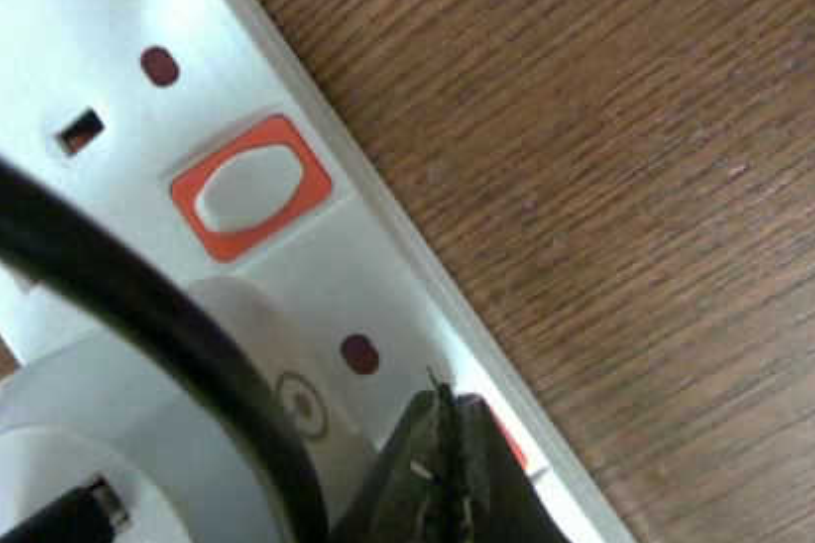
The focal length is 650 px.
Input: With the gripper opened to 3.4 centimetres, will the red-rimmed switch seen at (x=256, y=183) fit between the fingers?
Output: yes
